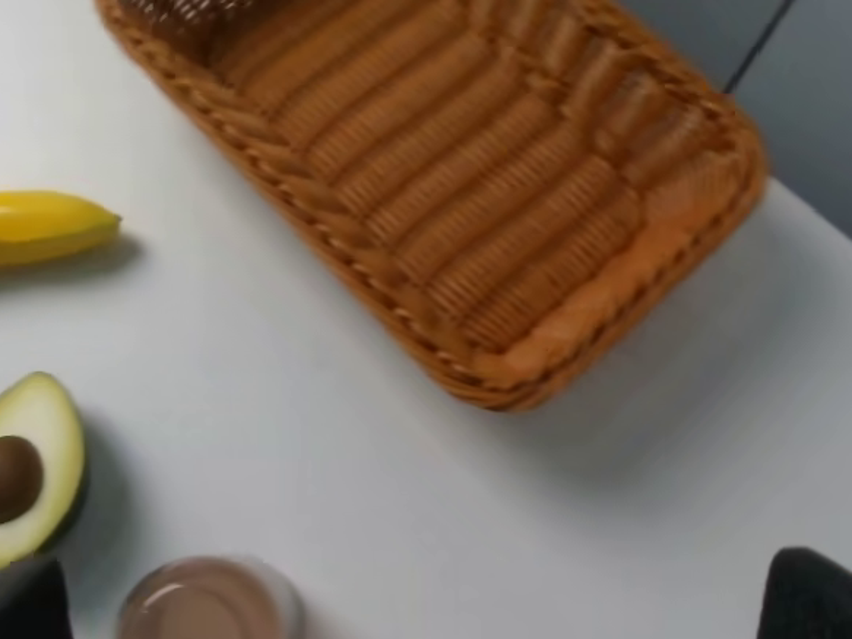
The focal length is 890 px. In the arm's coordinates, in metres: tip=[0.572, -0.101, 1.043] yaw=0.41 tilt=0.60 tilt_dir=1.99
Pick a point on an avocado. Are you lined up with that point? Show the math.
Avocado: at (9, 475)
Spot straight below the gripper: (374, 546)
Offset right in the picture ≈ -0.159 m
Offset up in the picture ≈ 0.032 m
Picture right, in the arm's axes = (cos(yaw), sin(yaw)) = (cos(0.41), sin(0.41)) = (0.917, 0.399)
Picture up, in the arm's axes = (-sin(yaw), cos(yaw)) = (-0.399, 0.917)
Move = offset right * picture right + offset up * picture up = -0.159 * (0.917, 0.399) + 0.032 * (-0.399, 0.917) = (-0.159, -0.034) m
Goal = tip + move = (0.572, -0.101) + (-0.159, -0.034) = (0.413, -0.135) m
Length of the move = sqrt((-0.159)^2 + (-0.034)^2) = 0.163 m
Lined up (within 0.02 m)? 0.163 >= 0.02, so no
